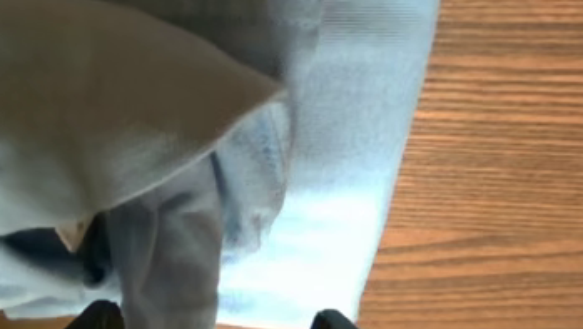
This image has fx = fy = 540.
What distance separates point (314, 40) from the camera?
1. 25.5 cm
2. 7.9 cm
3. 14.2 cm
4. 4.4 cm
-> 3.
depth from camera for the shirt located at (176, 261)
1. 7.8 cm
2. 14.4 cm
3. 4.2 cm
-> 2.
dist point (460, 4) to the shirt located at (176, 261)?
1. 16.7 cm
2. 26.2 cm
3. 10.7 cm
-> 3.
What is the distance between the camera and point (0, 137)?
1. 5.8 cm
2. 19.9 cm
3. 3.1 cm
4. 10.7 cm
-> 4.
